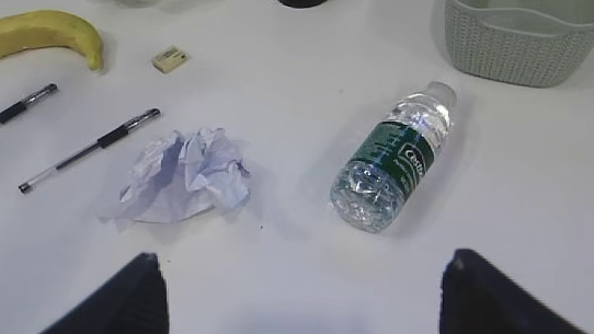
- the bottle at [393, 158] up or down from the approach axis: Down.
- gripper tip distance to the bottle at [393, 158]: 0.328 m.
